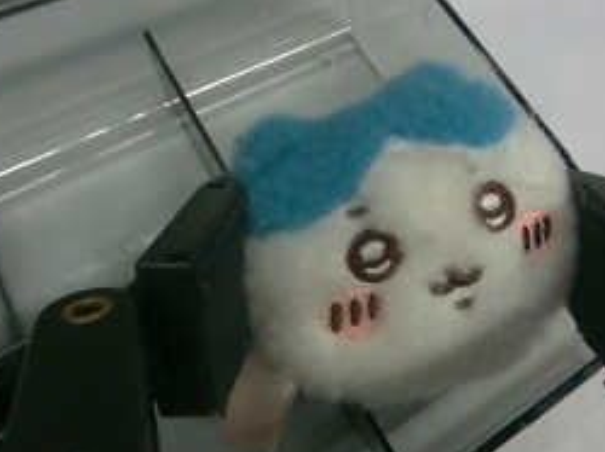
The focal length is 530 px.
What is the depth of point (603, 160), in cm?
16.6
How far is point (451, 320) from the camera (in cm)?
7.5
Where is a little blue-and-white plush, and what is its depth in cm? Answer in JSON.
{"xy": [407, 269], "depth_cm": 7.4}
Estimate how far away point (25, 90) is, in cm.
14.8
